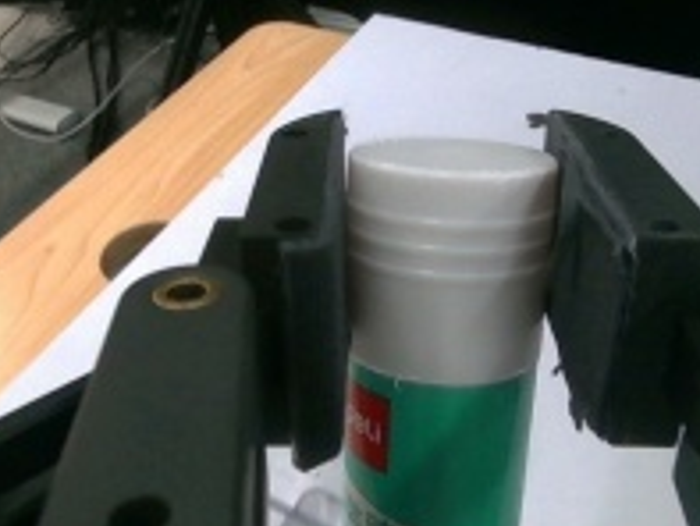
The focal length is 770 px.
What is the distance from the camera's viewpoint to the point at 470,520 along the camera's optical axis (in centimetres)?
10.9

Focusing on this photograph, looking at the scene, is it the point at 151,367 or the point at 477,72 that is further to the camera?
the point at 477,72

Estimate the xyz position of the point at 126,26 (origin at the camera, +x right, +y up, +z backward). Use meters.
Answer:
(-0.516, 0.549, -1.808)

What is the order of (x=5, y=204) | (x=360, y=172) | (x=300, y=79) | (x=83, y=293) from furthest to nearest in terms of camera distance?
(x=5, y=204), (x=300, y=79), (x=83, y=293), (x=360, y=172)

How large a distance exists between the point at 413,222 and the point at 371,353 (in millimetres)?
20

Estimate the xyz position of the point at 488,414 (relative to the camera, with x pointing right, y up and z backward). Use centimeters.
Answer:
(1.9, -2.1, -10.5)

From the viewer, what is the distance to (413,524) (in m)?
0.110

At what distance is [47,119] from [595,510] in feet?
4.989

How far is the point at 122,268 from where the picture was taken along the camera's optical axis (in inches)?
16.54

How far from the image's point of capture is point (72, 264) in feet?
1.394

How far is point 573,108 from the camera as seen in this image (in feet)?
1.490

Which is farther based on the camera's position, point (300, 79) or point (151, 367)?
point (300, 79)

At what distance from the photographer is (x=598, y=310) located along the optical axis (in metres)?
0.086

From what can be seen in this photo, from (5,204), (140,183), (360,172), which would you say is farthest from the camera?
(5,204)

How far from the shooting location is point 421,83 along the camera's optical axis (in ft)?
1.591

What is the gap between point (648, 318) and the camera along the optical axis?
0.263ft

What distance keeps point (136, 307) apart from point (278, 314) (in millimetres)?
15

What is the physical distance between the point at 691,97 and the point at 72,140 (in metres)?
1.364

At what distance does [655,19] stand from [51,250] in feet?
2.988

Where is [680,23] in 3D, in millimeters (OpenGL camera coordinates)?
(455, 330, -1030)

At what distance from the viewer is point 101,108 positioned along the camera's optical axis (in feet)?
5.336

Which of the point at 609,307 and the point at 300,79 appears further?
the point at 300,79

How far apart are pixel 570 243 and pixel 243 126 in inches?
16.73
